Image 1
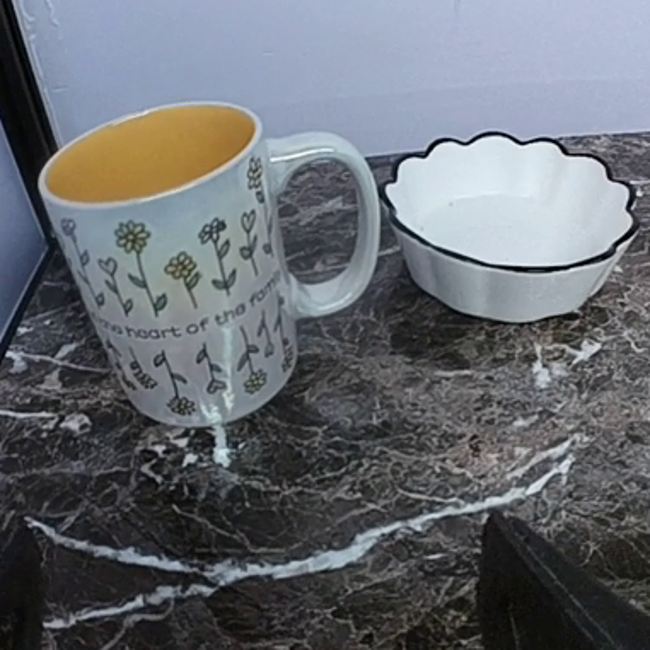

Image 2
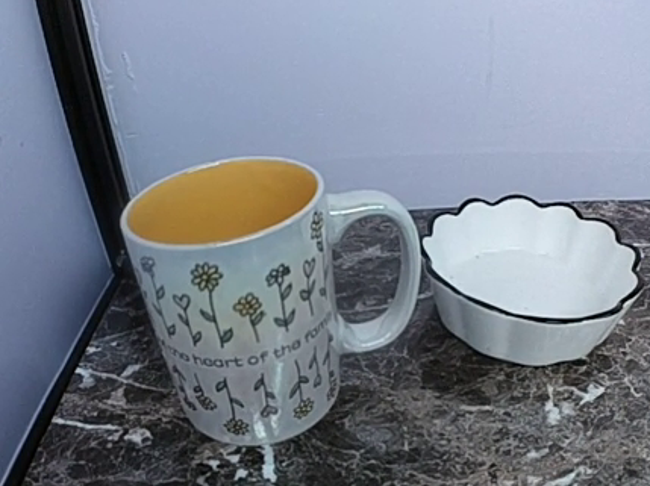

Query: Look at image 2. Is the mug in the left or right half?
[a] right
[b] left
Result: b
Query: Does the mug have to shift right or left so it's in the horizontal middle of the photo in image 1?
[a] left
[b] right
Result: b
